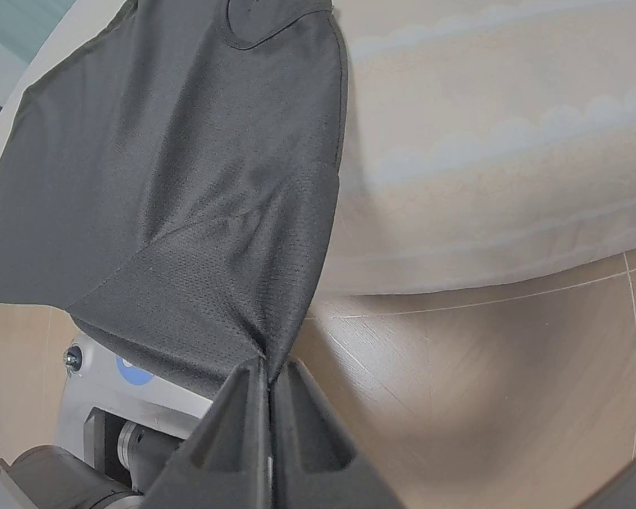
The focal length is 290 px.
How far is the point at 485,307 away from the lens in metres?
0.49

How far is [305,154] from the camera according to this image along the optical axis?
0.446ft

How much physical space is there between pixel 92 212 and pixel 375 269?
0.741 ft

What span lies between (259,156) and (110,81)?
239 mm

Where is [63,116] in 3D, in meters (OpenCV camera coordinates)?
(-0.313, -0.165, 0.248)

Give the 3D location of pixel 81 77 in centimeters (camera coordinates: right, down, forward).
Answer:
(-30.9, -22.9, 25.9)

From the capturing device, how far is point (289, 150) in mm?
142

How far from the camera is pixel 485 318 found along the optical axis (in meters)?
0.49

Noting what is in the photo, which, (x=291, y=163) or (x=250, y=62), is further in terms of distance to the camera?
(x=250, y=62)

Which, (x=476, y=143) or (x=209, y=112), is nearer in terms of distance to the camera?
(x=476, y=143)

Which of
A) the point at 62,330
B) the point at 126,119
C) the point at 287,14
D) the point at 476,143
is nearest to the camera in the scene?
the point at 476,143

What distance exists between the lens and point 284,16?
0.16 meters

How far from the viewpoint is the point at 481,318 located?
1.613 feet

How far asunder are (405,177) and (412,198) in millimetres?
12

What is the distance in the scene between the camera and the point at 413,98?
0.435ft

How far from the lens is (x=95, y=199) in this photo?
193mm

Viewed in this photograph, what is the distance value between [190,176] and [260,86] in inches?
2.87

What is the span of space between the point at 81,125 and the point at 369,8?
0.30 m

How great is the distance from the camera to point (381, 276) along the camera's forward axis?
0.22 m

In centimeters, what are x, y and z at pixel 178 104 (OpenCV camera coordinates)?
(-9.4, -10.2, 16.7)

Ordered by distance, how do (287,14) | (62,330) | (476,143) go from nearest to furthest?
(476,143)
(287,14)
(62,330)

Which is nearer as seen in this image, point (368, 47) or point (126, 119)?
point (368, 47)

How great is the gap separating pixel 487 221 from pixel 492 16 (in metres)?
0.12
